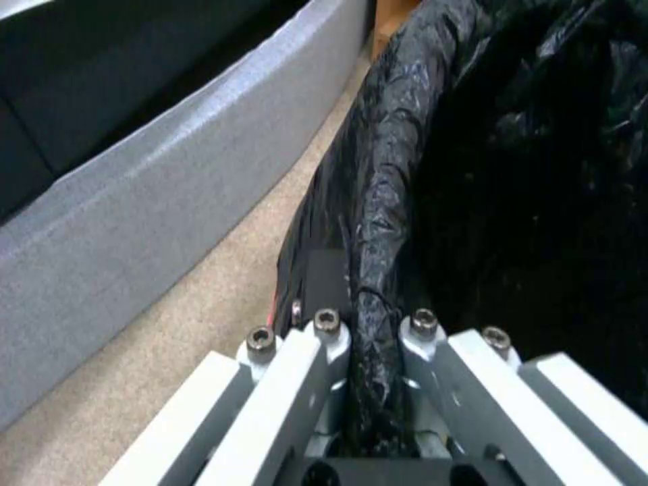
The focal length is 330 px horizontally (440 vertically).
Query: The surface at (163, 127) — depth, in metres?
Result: 0.420 m
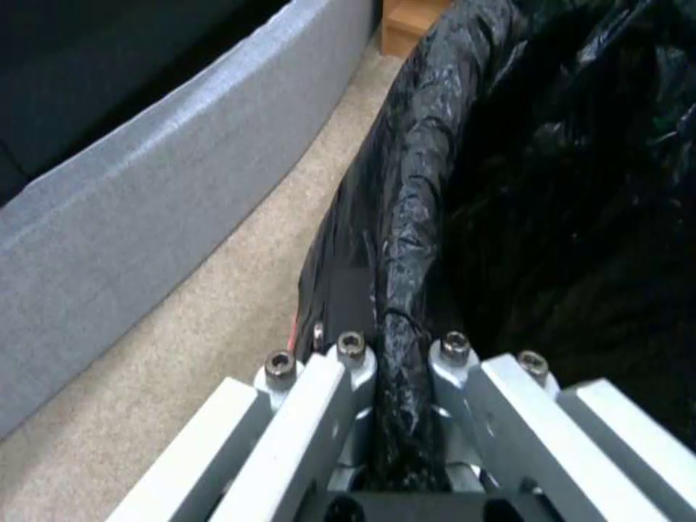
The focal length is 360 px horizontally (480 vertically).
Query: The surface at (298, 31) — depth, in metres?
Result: 0.548 m
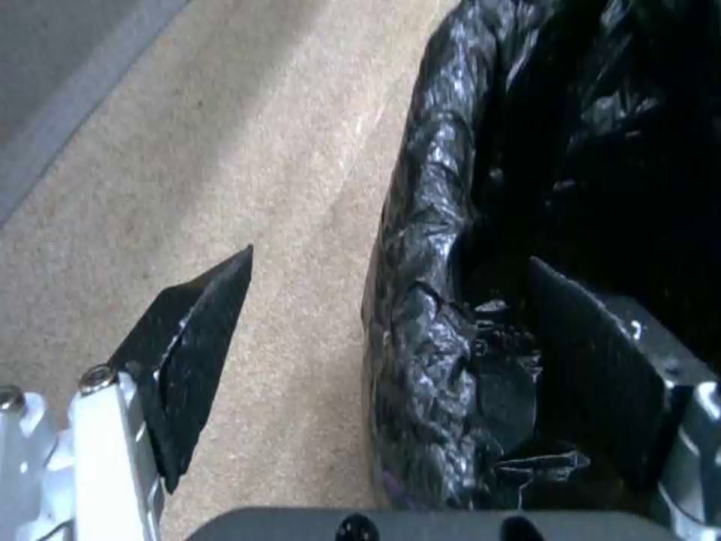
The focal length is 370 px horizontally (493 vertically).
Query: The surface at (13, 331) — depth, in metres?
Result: 0.308 m
